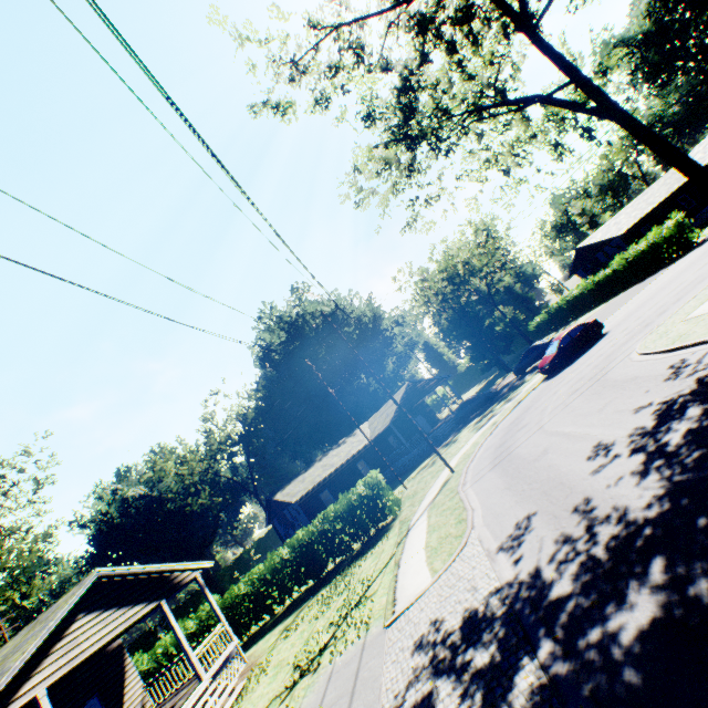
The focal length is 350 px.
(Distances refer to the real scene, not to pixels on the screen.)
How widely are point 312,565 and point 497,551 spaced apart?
1526cm

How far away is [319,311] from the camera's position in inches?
2381

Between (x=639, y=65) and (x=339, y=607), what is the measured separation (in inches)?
3992

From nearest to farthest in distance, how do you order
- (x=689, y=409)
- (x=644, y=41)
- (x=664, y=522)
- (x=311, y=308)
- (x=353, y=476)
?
(x=664, y=522) < (x=689, y=409) < (x=353, y=476) < (x=311, y=308) < (x=644, y=41)

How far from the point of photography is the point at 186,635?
2033cm

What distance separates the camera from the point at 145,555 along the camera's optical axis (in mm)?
55781

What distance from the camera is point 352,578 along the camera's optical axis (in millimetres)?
15891

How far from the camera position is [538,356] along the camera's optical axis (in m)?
32.6

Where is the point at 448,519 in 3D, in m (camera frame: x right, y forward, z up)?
(3.51, 13.12, -6.13)

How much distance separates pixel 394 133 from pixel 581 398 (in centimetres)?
1390

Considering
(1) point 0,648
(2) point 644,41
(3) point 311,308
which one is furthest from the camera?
(2) point 644,41

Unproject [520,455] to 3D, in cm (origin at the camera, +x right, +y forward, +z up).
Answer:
(657, 1397, -399)

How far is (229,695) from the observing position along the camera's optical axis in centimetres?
1350

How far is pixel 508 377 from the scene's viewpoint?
1651 inches

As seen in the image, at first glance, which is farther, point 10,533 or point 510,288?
point 510,288

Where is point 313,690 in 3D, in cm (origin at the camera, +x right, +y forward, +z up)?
(-107, 934, -889)

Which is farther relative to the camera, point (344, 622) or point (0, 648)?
point (0, 648)

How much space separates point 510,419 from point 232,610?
64.0ft

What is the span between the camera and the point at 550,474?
34.3ft

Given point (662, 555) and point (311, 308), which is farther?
point (311, 308)

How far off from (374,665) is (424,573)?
2826mm

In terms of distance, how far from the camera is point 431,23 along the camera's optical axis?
13.0 meters

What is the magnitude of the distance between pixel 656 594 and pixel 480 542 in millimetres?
5449
